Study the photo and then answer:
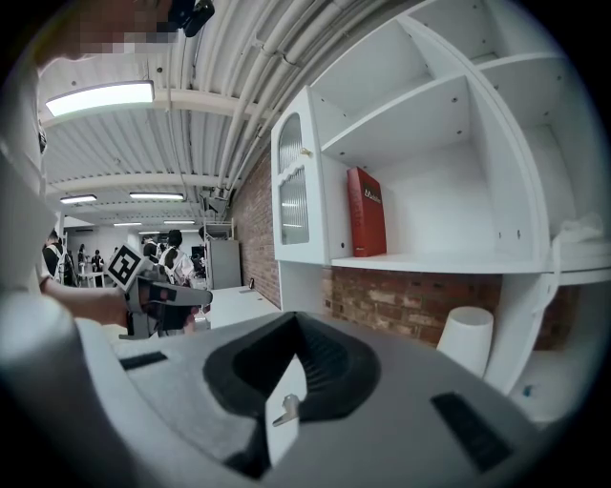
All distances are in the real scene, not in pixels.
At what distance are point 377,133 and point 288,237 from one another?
414mm

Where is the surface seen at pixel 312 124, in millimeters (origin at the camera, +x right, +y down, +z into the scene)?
(41, -369, 364)

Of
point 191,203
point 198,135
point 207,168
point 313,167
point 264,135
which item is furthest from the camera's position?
point 191,203

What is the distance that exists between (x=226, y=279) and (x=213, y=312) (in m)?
1.25

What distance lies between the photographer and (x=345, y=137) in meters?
0.30

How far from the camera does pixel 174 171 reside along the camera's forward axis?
2114 millimetres

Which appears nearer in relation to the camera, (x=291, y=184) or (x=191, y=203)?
(x=291, y=184)

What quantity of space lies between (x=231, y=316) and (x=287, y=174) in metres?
1.19

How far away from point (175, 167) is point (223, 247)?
6.069 feet

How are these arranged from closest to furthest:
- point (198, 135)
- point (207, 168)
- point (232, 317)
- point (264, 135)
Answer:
point (232, 317), point (264, 135), point (198, 135), point (207, 168)

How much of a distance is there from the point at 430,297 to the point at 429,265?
34.5cm

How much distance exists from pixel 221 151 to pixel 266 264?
6.403ft

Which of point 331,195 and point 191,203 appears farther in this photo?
point 191,203

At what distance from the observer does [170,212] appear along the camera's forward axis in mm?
3276

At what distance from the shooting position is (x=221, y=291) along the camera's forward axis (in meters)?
1.81

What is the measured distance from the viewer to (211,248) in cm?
221.7

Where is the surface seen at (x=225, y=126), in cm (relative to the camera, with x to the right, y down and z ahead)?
(-93.9, -152.1, 141.5)

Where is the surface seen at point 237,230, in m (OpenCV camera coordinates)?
(-1.287, -0.307, 2.846)

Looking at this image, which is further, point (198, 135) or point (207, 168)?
point (207, 168)

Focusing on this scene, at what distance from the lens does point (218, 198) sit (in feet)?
9.60

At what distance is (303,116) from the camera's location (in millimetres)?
394

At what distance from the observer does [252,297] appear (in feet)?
5.24

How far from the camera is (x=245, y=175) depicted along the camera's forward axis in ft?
7.20
